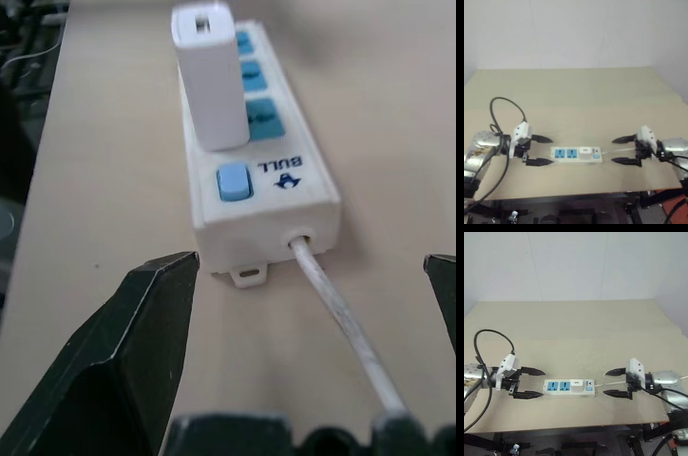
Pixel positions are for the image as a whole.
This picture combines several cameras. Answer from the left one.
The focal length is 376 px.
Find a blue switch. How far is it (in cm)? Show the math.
Pixel: (232, 180)
Endpoints: (217, 185), (250, 179)
Size in pixels = sqrt((250 - 217)^2 + (185 - 179)^2) = 34 px
Physical size: about 1.2 cm
Depth = focal length * physical size / size in pixels = 376 * 1.2 / 34 = 13.3 cm
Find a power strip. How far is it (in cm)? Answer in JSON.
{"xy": [260, 180], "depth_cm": 14.2}
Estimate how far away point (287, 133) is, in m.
0.160
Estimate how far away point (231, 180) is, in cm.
13.8
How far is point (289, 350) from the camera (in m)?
0.138
